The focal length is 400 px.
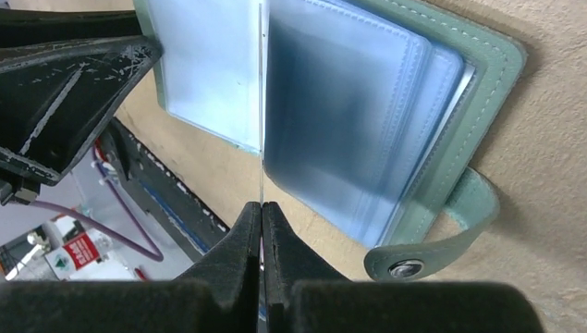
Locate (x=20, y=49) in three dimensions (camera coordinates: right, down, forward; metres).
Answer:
(-0.116, -0.050, 0.162)

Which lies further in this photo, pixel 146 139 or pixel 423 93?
pixel 146 139

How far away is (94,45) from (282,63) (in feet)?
0.291

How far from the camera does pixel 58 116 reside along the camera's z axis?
0.184 meters

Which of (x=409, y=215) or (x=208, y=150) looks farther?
(x=208, y=150)

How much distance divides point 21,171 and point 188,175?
0.148 meters

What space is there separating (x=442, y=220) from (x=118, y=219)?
602mm

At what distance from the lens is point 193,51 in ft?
0.601

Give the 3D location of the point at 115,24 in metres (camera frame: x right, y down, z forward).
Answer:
(-0.089, -0.071, 0.193)

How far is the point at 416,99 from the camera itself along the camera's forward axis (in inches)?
4.62

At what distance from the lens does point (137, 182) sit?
429 mm

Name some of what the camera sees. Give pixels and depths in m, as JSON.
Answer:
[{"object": "sleeves", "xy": [348, 95], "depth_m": 0.133}, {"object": "card", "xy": [262, 104], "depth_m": 0.175}, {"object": "open holder", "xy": [495, 59], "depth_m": 0.102}]

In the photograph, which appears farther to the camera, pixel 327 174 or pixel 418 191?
pixel 327 174

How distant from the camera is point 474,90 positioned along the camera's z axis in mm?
108

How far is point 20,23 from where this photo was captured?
0.587 feet

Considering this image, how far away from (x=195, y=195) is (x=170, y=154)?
41 mm

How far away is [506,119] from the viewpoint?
0.366ft

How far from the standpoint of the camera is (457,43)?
106 mm
